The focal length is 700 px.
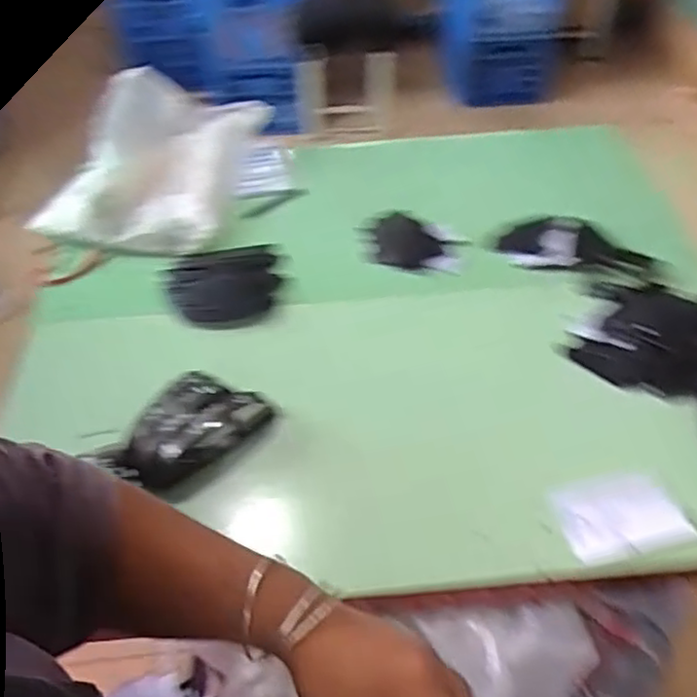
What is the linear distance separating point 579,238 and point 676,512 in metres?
0.535

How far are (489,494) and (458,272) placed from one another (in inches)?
14.88

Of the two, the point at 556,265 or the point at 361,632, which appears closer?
the point at 361,632

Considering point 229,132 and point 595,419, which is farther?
point 229,132

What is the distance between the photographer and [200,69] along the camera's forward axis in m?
2.146

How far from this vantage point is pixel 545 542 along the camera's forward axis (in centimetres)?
114.9

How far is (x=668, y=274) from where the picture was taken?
1.175 metres

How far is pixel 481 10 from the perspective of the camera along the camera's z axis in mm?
2333

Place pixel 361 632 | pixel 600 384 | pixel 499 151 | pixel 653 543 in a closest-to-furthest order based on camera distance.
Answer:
pixel 361 632
pixel 653 543
pixel 600 384
pixel 499 151

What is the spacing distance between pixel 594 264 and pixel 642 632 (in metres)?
0.604

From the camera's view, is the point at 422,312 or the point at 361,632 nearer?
the point at 361,632

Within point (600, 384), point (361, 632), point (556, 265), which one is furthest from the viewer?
point (556, 265)

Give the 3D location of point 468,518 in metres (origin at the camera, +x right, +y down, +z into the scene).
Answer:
(0.201, 0.285, 1.180)

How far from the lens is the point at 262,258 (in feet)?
3.875

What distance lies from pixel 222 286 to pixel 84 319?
0.217 metres

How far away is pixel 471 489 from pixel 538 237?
0.454 metres

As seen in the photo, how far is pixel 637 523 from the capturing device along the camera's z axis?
907mm

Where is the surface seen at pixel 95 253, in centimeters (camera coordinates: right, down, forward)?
(-42.0, -15.8, 117.0)

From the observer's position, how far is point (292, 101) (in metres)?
2.291

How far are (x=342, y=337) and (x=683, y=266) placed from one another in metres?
0.694

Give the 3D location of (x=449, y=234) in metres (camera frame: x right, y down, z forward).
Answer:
(0.177, -0.201, 1.241)

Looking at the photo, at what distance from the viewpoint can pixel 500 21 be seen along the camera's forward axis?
235.3cm

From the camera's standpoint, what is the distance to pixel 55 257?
1.155m
